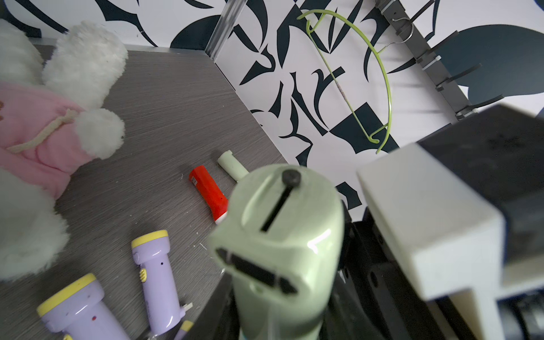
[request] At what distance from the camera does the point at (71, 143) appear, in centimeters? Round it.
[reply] roughly 21 cm
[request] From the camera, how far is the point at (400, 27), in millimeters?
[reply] roughly 444 mm
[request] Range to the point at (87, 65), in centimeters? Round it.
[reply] roughly 25 cm
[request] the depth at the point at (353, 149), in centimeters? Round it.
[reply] roughly 62 cm
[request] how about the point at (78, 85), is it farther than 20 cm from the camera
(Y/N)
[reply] Y
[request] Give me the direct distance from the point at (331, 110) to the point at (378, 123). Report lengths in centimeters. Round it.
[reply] roughly 14 cm
